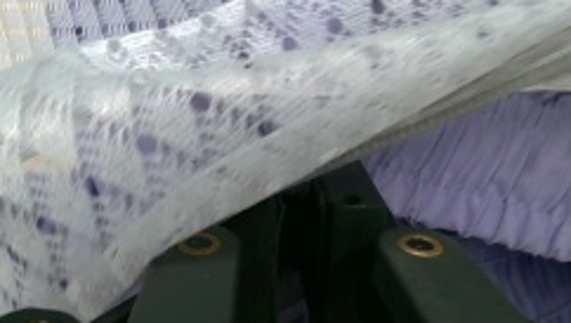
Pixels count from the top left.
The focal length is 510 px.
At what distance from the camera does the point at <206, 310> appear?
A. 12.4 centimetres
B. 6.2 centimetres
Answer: B. 6.2 centimetres
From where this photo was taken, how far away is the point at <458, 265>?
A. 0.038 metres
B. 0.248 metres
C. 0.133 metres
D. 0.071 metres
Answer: D. 0.071 metres
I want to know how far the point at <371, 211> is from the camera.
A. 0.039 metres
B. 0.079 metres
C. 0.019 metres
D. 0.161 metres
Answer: B. 0.079 metres
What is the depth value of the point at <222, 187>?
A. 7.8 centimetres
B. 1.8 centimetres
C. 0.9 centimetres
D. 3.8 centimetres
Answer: A. 7.8 centimetres
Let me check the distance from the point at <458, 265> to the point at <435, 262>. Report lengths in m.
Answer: 0.003 metres
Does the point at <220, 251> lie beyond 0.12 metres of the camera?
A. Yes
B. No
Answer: B. No
